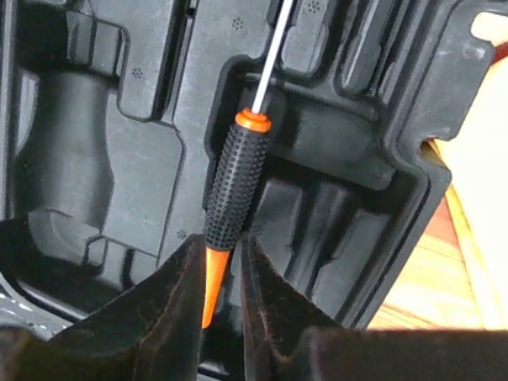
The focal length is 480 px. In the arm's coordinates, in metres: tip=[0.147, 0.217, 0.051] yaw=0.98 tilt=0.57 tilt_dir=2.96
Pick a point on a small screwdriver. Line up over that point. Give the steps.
Small screwdriver: at (239, 165)
Spot straight below the gripper: (229, 237)
Error right in the image ≈ 0.003 m
Error up in the image ≈ 0.025 m
Image right, in the arm's axes = (cos(yaw), sin(yaw)) = (cos(0.98), sin(0.98)) = (0.557, 0.830)
Image up, in the arm's axes = (-sin(yaw), cos(yaw)) = (-0.830, 0.557)
Move = error right * image right + error up * image up = 0.003 * (0.557, 0.830) + 0.025 * (-0.830, 0.557) = (-0.019, 0.016) m
Target = tip + move = (0.147, 0.217) + (-0.019, 0.016) = (0.128, 0.233) m
Distance to move = sqrt((-0.019)^2 + 0.016^2) = 0.025 m
Already lined up (within 0.02 m)? 0.025 >= 0.02, so no
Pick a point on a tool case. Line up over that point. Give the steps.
Tool case: at (58, 48)
Spot straight below the gripper: (229, 237)
Error right in the image ≈ -0.069 m
Error up in the image ≈ 0.057 m
Image right, in the arm's axes = (cos(yaw), sin(yaw)) = (cos(0.98), sin(0.98)) = (0.557, 0.830)
Image up, in the arm's axes = (-sin(yaw), cos(yaw)) = (-0.830, 0.557)
Move = error right * image right + error up * image up = -0.069 * (0.557, 0.830) + 0.057 * (-0.830, 0.557) = (-0.086, -0.026) m
Target = tip + move = (0.147, 0.217) + (-0.086, -0.026) = (0.061, 0.191) m
Distance to move = sqrt((-0.086)^2 + (-0.026)^2) = 0.090 m
Already lined up (within 0.02 m)? 0.090 >= 0.02, so no
